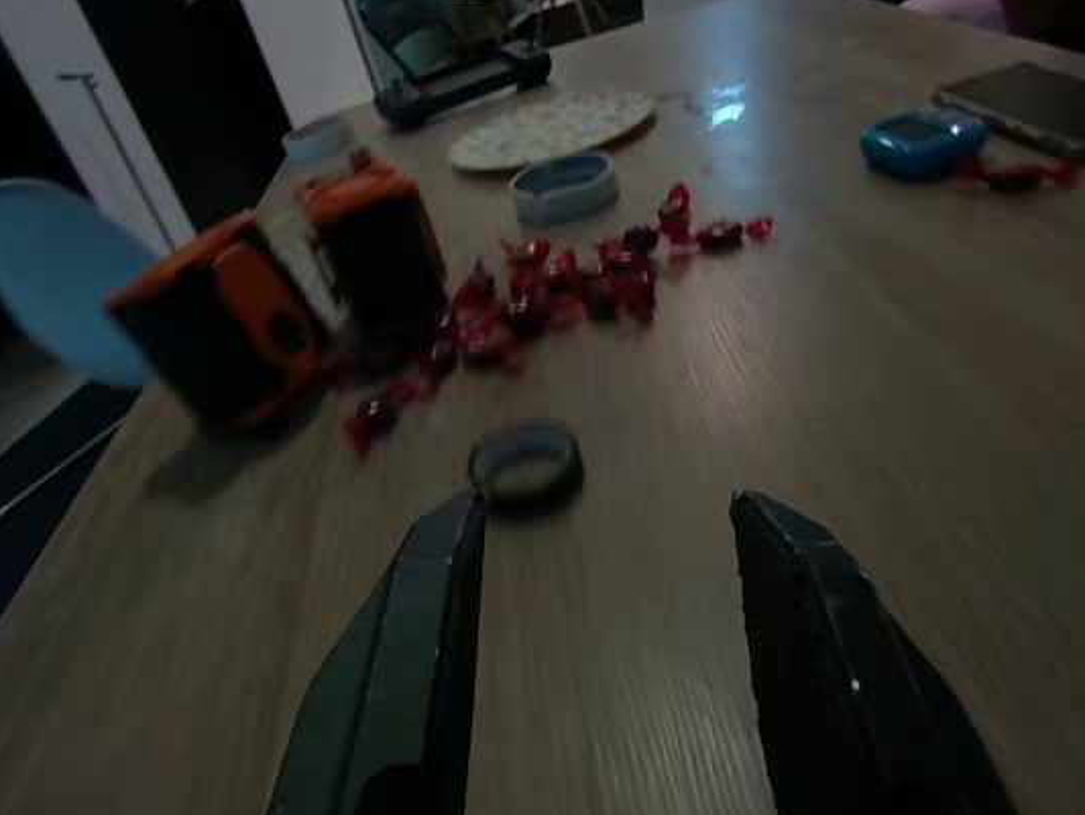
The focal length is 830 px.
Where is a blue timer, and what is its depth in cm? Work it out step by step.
Position in the image: (912, 143)
Endpoints: (862, 144), (982, 144)
Size in pixels = 982 − 862 = 120 px
Real size ≈ 6.6 cm
Depth = focal length × real size ÷ size in pixels = 830 × 6.6 ÷ 120 = 45.6 cm
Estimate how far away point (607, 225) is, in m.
0.519
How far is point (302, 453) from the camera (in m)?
0.384
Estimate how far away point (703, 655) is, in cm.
23.8
